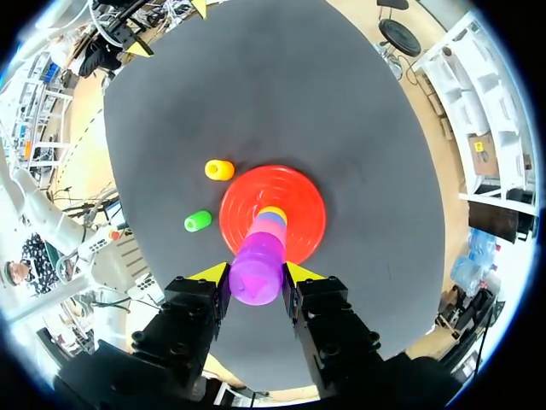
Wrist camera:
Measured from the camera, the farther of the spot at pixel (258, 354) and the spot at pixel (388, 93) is the spot at pixel (258, 354).
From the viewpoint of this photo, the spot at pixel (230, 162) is 29.3 cm away.
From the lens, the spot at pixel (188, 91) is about 29.1 cm away.
